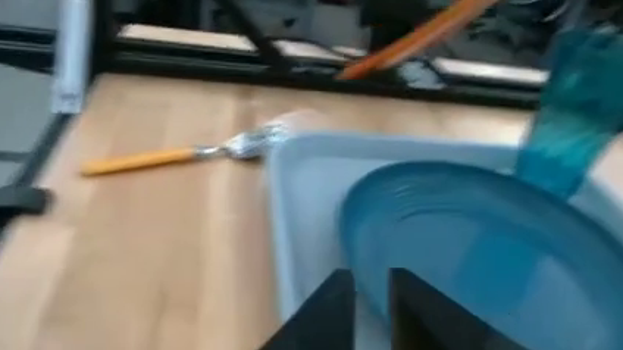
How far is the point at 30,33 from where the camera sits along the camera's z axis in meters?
0.595

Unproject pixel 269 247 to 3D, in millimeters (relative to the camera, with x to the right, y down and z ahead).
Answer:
(-32, 56, 365)

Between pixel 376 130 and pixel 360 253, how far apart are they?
0.234 metres

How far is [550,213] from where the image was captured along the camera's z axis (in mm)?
432

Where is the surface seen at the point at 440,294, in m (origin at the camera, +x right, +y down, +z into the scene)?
(0.024, 0.023, 0.089)

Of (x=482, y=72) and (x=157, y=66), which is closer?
(x=157, y=66)

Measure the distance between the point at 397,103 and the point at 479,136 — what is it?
0.114 meters

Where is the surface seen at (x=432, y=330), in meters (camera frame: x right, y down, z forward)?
(0.019, 0.024, 0.073)

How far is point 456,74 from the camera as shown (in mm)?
708

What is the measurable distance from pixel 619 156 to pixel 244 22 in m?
0.493

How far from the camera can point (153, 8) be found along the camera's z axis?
242.5cm

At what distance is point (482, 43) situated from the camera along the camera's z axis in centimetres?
369.9

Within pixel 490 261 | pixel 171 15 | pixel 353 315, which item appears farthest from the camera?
pixel 171 15

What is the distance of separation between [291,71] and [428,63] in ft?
0.662

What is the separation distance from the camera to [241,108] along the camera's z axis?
55.9 cm

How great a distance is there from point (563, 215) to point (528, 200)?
0.033m

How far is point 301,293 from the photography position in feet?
1.044

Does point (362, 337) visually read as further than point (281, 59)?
No

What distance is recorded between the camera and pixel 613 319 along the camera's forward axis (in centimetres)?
33.8

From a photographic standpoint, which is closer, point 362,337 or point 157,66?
point 362,337

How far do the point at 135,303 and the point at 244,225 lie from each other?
108 mm

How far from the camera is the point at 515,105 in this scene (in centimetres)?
67.4

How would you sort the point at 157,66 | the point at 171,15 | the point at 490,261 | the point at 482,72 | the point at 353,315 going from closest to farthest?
1. the point at 353,315
2. the point at 490,261
3. the point at 157,66
4. the point at 482,72
5. the point at 171,15
